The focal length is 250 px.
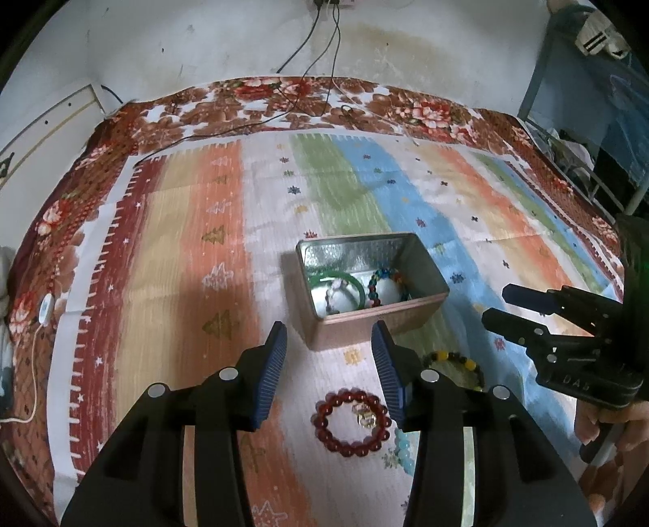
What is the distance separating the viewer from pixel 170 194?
0.368 meters

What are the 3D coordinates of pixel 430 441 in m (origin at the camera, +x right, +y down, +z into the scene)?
(0.026, 0.045, 0.049)

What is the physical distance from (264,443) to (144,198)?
440 millimetres

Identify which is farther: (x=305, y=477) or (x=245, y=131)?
(x=245, y=131)

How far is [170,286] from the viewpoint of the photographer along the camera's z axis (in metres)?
0.265

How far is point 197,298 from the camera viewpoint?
262 mm

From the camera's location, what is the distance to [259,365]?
0.083m

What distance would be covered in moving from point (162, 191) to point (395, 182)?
454 mm

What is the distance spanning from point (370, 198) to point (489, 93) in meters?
1.163

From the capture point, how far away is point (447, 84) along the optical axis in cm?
81.9

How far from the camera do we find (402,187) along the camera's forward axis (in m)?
0.459

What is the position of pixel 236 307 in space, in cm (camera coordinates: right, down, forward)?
(-10.3, 4.4, 26.3)

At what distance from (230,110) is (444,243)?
68.8cm

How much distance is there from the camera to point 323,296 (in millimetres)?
287

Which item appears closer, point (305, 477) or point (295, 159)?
point (305, 477)

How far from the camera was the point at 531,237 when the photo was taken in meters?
0.444

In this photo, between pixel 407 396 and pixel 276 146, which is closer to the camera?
pixel 407 396

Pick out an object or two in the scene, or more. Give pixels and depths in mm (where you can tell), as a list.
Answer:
- green bangle [354,280]
- light blue bead bracelet [404,446]
- yellow-and-dark bead bracelet [456,363]
- floral blanket [284,97]: 690 mm
- open metal tin [428,270]: 260 mm
- multicoloured bead bracelet [387,274]
